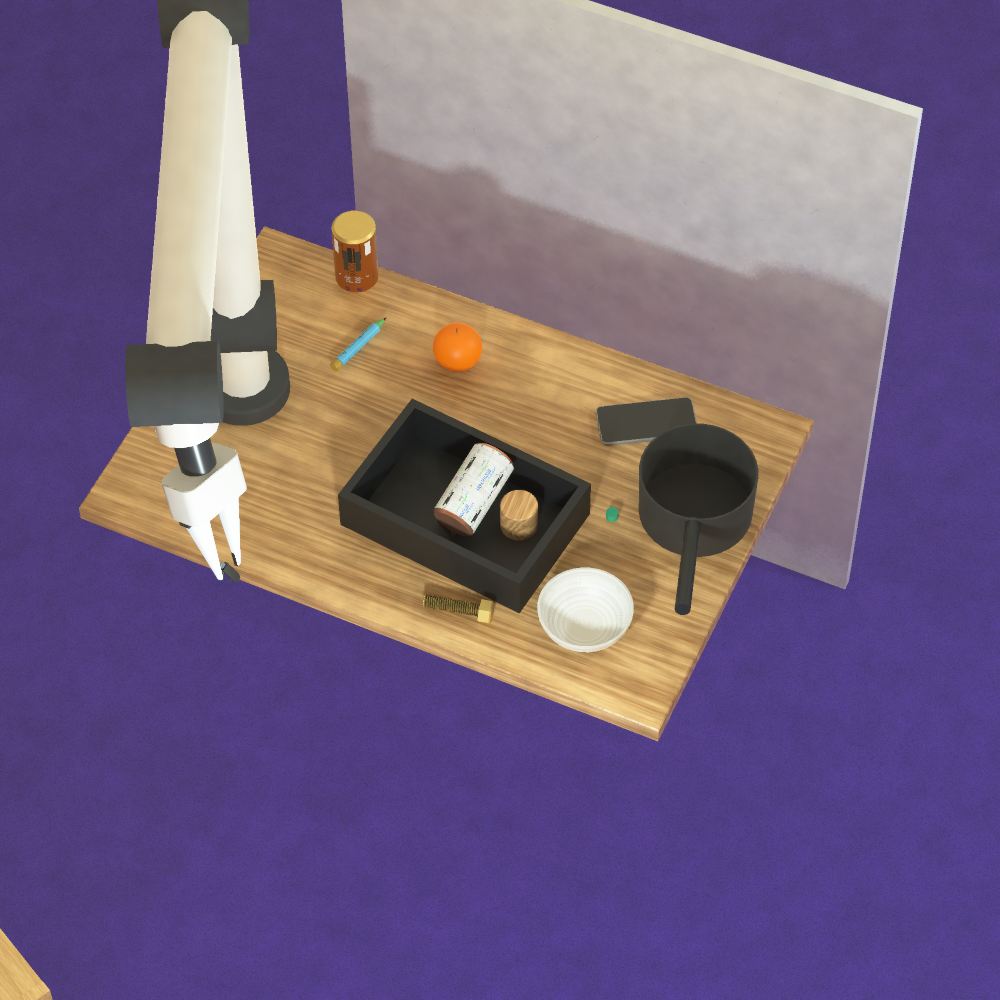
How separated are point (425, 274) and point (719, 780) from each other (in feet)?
3.254

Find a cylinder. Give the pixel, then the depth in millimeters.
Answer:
(519, 515), 4344 millimeters

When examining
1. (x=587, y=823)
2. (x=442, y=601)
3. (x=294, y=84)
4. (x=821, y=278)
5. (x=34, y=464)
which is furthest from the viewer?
(x=294, y=84)

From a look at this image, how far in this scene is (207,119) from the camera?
3905 mm

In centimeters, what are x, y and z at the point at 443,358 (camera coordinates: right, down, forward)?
(-8.4, -21.0, 452.4)

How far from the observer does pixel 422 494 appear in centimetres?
443.0

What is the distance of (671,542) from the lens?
14.281ft

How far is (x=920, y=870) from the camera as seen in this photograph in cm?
505.4

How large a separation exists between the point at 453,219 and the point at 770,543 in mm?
838

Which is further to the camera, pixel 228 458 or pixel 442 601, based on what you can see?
pixel 442 601

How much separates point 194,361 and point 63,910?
1563 mm

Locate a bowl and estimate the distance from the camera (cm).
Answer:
[585, 609], 431.2 cm

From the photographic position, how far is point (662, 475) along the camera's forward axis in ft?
14.587

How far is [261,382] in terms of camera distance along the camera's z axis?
176.68 inches

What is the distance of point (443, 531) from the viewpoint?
172.91 inches

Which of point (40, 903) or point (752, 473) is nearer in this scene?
point (752, 473)

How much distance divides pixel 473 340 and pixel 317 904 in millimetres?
1064

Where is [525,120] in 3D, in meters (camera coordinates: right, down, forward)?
(0.040, -0.592, 4.768)

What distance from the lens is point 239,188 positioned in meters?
4.195
